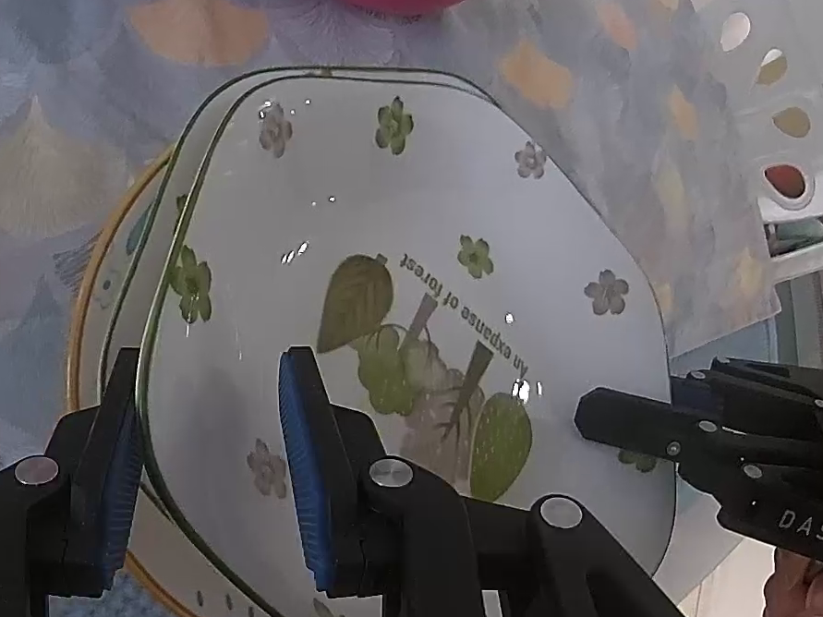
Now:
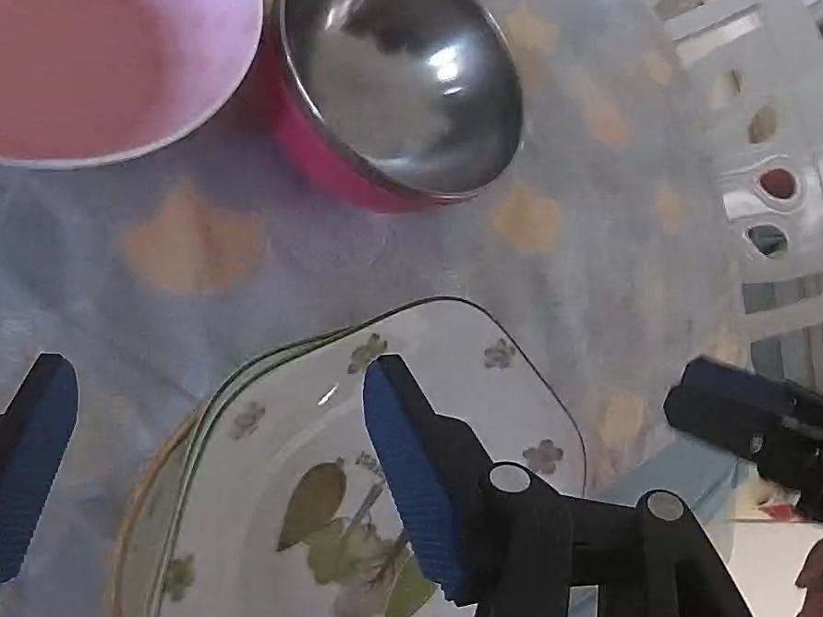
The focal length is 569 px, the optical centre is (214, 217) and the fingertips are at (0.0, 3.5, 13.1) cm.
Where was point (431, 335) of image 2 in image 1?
[455, 126]
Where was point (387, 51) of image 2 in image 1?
out of view
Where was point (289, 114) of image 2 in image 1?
out of view
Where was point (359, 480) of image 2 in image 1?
[408, 285]
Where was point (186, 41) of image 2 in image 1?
out of view
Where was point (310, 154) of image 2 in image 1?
out of view
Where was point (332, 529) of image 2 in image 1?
[385, 338]
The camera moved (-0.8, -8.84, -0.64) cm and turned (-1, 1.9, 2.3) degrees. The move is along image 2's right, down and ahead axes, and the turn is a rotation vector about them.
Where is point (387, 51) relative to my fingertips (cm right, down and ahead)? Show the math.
Match in image 1: out of view, so can't triangulate
Depth by eye ≈ 23.5 cm
Right of the camera ≈ 7.6 cm
Down from the camera ≈ -7.3 cm
From the fingertips = (right, down, depth) - fingertips = (7.6, -7.3, 23.5) - (0.0, 3.5, 13.1) = (7.6, -10.8, 10.4) cm
Would the fingertips close on that exact spot? no
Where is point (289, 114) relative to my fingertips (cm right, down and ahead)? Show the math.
Match in image 1: out of view, so can't triangulate
Depth by eye ≈ 19.0 cm
Right of the camera = (x - centre x) * depth / focal length = (289 - 214) * 19.0 / 569 = 2.5 cm
Down from the camera = (y - centre y) * depth / focal length = (114 - 217) * 19.0 / 569 = -3.4 cm
From the fingertips = (right, down, depth) - fingertips = (2.5, -3.4, 19.0) - (0.0, 3.5, 13.1) = (2.5, -6.9, 5.9) cm
Would the fingertips close on that exact spot? no
